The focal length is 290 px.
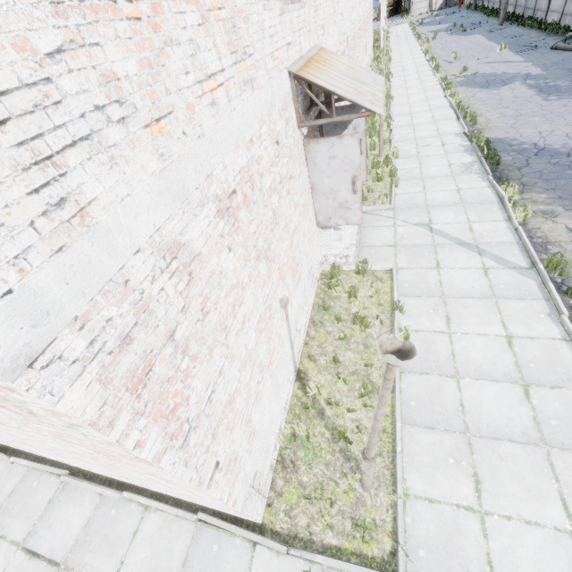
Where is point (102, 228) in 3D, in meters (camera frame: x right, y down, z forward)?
(-1.16, -0.36, 1.81)

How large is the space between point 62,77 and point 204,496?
4.00 m

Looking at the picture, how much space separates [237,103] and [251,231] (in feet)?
4.96

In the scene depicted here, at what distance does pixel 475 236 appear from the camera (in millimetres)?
7789

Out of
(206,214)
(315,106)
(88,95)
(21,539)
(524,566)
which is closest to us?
(88,95)

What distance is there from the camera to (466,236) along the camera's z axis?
7.87 m

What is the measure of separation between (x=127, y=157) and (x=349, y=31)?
16.2 metres

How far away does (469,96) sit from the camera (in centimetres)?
1591

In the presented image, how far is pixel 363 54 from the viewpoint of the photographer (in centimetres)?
2116

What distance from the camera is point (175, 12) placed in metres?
2.40

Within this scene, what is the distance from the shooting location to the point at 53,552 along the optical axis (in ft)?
15.0

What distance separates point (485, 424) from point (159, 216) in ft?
18.3

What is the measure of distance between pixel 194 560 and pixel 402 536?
299 centimetres

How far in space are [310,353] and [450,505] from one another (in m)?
3.28

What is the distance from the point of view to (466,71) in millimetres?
19453

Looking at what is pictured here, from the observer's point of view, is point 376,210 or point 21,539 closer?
point 21,539

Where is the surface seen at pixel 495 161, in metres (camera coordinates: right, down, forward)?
(7.30, -4.34, 9.96)

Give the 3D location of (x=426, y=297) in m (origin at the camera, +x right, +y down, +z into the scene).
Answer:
(3.29, 0.26, 6.68)

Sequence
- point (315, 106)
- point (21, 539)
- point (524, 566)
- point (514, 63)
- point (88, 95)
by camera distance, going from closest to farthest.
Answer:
point (88, 95)
point (524, 566)
point (21, 539)
point (315, 106)
point (514, 63)

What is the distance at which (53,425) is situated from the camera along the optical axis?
2113mm

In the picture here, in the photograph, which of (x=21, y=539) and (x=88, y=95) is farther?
(x=21, y=539)

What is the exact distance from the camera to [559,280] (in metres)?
6.23

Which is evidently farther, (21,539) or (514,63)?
(514,63)
